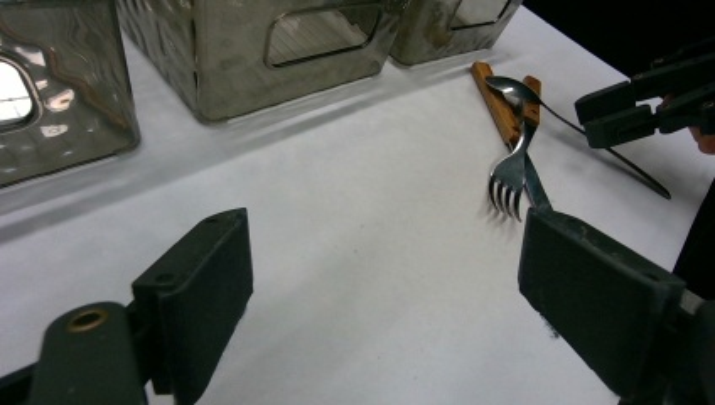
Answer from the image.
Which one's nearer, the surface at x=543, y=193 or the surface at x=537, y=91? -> the surface at x=543, y=193
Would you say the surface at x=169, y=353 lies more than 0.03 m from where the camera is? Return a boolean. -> true
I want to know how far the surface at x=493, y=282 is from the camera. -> 0.198 m
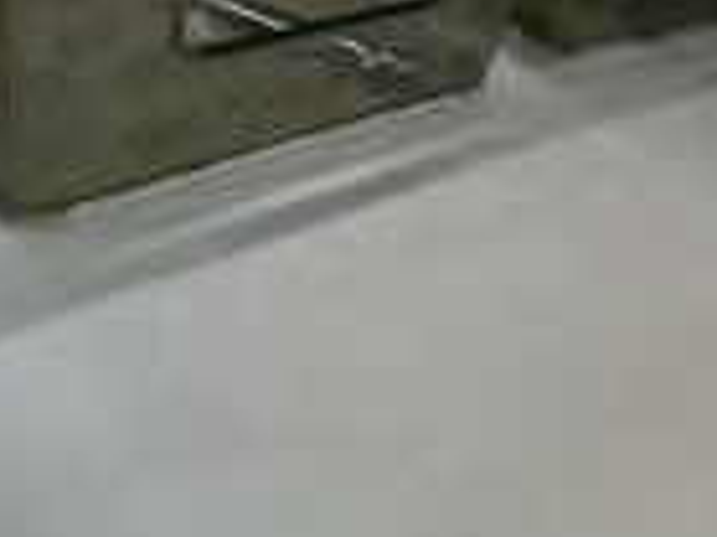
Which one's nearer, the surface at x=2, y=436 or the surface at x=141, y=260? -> the surface at x=2, y=436
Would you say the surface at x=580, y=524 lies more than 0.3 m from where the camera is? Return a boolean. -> false
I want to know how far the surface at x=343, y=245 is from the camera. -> 0.245 m
